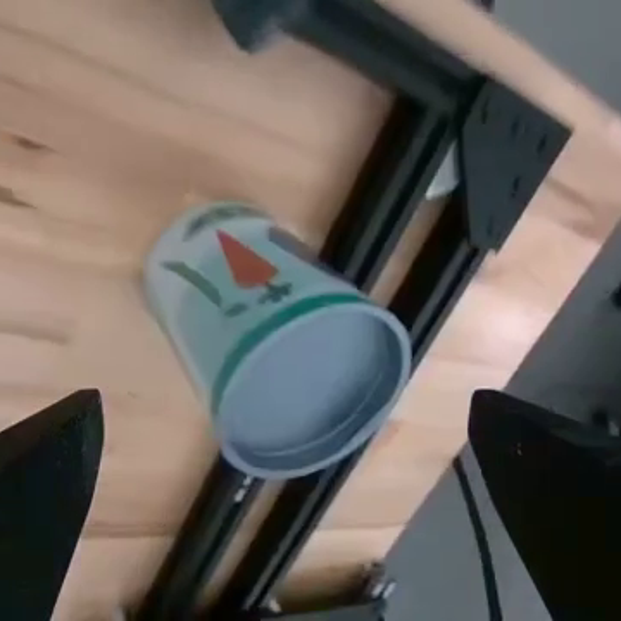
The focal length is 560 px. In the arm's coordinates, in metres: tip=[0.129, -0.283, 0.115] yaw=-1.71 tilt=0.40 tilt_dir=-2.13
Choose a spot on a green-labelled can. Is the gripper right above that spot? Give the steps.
Green-labelled can: at (273, 337)
Spot straight below the gripper: (153, 210)
Error right in the image ≈ 0.012 m
Error up in the image ≈ -0.009 m
Image right, in the arm's axes = (cos(yaw), sin(yaw)) = (cos(-1.71), sin(-1.71)) = (-0.139, -0.990)
Image up, in the arm's axes = (-sin(yaw), cos(yaw)) = (0.990, -0.139)
Move = error right × image right + error up × image up = 0.012 × (-0.139, -0.990) + (-0.009) × (0.990, -0.139) = (-0.011, -0.011) m
New position = tip + move = (0.129, -0.283) + (-0.011, -0.011) = (0.118, -0.294) m
Length of the move = √((-0.011)² + (-0.011)²) = 0.016 m
Lined up (within 0.02 m)? 0.016 < 0.02, so yes
